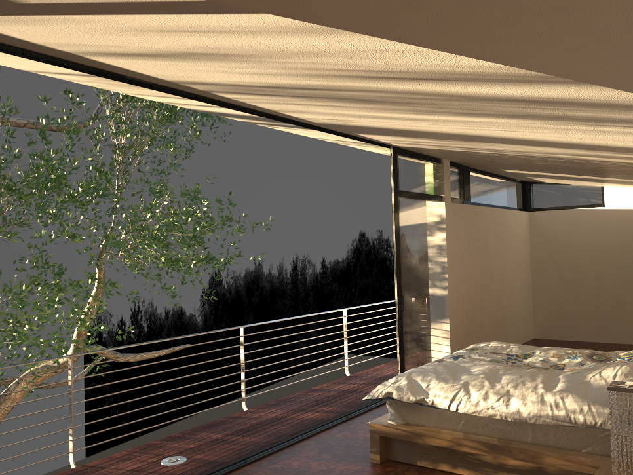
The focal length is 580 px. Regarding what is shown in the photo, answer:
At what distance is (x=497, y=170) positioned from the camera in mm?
7317

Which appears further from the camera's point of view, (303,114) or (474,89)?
(303,114)

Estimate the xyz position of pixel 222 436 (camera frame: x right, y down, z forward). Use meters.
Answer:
(-0.74, 1.58, 4.66)

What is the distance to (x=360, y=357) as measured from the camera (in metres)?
43.2

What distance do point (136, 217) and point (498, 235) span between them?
15.5 ft

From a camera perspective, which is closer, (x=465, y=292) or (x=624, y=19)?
(x=624, y=19)

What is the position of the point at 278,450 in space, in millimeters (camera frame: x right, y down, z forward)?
(-278, 1551, 4261)

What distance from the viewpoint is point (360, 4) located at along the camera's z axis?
1826 mm

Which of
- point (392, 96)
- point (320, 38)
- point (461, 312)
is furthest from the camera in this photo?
point (461, 312)

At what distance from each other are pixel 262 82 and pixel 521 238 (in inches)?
254

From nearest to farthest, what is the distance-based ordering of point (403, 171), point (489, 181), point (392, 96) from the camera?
point (392, 96)
point (403, 171)
point (489, 181)

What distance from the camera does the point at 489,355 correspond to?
4.48 meters

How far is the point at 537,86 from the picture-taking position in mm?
2504

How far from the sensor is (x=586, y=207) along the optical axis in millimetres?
8396

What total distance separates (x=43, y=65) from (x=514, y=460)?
360cm

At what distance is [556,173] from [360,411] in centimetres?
392

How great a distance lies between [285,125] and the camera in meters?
5.05

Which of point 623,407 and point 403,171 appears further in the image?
point 403,171

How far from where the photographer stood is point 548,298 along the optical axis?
8.67 metres

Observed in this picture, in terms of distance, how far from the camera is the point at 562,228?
8541mm

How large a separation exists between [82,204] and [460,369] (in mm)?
5584

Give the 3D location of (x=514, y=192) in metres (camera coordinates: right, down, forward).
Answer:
(3.01, -0.68, 8.64)

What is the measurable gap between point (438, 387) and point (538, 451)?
73 cm
